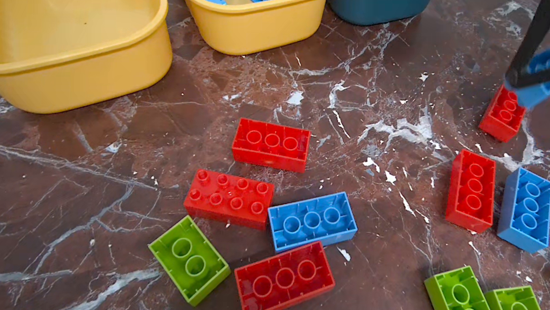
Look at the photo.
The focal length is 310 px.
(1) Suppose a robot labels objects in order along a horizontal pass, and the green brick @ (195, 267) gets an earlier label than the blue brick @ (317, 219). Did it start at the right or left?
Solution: left
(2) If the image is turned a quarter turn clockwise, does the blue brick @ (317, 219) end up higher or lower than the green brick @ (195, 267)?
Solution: lower
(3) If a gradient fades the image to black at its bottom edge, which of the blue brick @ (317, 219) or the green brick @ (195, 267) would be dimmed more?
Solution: the green brick
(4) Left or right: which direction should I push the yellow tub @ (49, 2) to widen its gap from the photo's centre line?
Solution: left
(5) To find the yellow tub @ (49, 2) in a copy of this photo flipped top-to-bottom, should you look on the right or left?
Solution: left
